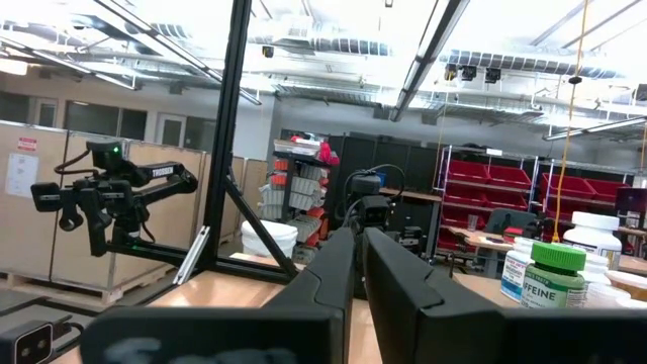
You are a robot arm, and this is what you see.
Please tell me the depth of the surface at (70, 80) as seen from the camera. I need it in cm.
Approx. 500.4 centimetres.
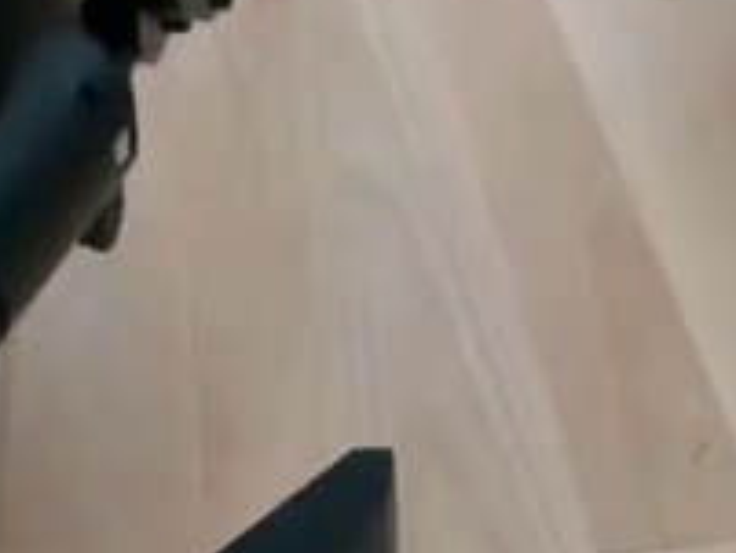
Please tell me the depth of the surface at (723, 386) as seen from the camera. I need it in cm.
Approx. 32.3 centimetres.
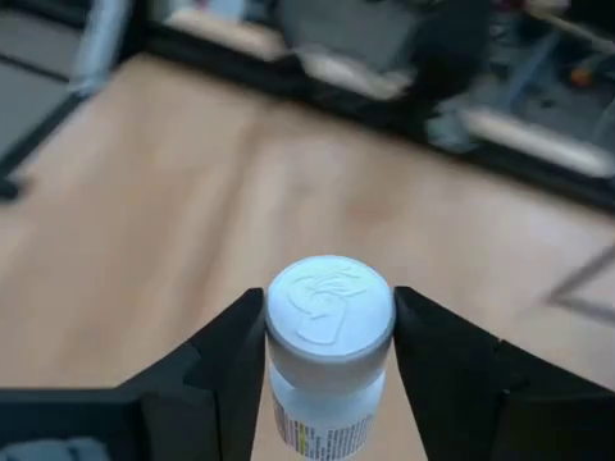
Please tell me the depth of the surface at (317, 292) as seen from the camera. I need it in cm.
Approx. 10.4 centimetres.
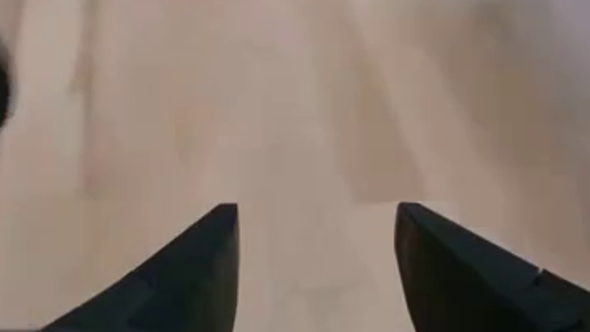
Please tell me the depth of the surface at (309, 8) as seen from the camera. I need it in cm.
Approx. 38.9 centimetres.
